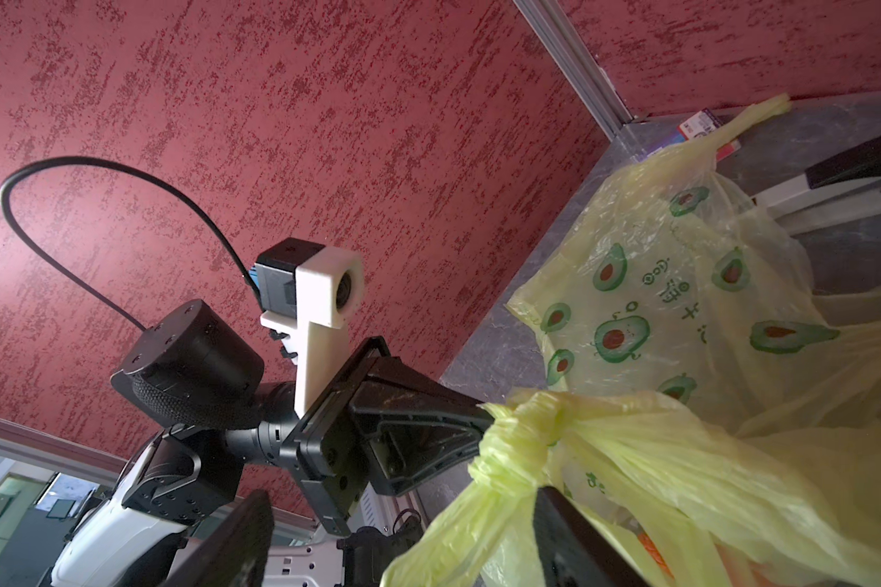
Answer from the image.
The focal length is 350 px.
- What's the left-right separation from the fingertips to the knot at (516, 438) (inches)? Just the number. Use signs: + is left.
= -1.9
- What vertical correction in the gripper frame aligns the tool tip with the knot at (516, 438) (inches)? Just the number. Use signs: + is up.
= -0.9
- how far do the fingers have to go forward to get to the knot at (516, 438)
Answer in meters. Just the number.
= 0.049
